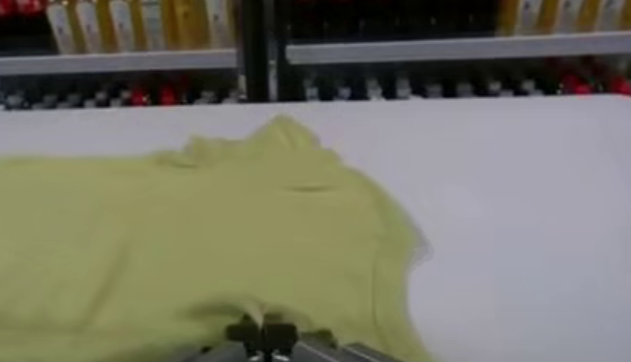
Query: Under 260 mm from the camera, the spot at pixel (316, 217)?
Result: no
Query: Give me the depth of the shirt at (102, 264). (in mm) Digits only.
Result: 397
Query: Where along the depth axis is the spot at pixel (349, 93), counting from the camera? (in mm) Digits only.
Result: 1329
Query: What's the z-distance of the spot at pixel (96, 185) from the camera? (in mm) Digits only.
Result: 503
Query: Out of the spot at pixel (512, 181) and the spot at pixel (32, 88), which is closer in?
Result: spot at pixel (512, 181)
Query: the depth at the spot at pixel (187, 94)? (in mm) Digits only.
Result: 1313
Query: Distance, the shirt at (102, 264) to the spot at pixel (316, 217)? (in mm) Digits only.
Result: 183
